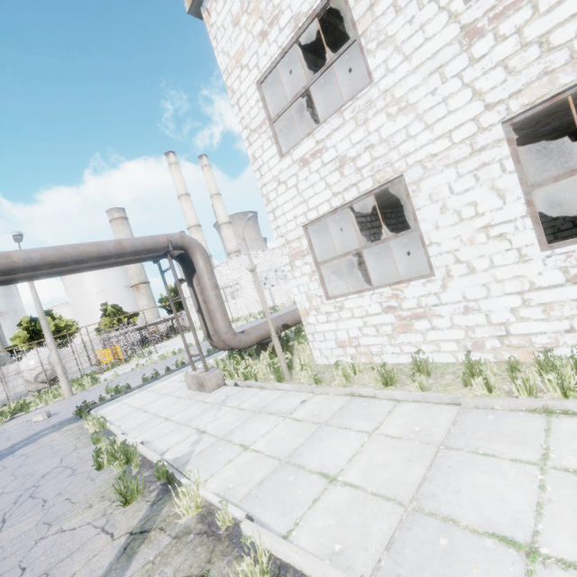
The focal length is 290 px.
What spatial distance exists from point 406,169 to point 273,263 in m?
34.4

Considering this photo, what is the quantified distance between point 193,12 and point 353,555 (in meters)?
12.6

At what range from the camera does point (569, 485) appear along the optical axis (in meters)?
2.65

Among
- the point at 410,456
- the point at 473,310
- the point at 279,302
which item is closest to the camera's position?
the point at 410,456

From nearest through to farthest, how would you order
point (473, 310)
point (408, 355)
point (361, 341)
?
point (473, 310) → point (408, 355) → point (361, 341)

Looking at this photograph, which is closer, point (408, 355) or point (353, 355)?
point (408, 355)

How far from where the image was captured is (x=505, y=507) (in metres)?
2.64

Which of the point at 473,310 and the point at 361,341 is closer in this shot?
the point at 473,310

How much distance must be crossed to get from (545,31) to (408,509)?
6.29 metres

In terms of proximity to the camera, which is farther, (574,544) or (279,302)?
(279,302)

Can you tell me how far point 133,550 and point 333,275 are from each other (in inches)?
306

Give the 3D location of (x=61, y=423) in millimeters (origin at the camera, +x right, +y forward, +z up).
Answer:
(-9290, 11820, -5522)

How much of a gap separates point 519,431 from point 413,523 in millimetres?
1820

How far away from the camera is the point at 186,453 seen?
18.7 feet

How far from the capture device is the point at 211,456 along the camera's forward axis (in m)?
5.25

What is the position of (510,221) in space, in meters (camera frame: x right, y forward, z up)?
(3.61, 4.69, 1.09)

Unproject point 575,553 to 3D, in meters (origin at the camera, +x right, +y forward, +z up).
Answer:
(2.13, 2.14, -1.96)

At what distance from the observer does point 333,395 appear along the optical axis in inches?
242

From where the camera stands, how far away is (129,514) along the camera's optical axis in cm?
434

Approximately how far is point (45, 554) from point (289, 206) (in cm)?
788

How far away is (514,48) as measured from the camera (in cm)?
419

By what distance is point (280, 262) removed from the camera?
40.7 meters

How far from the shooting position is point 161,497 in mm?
4508
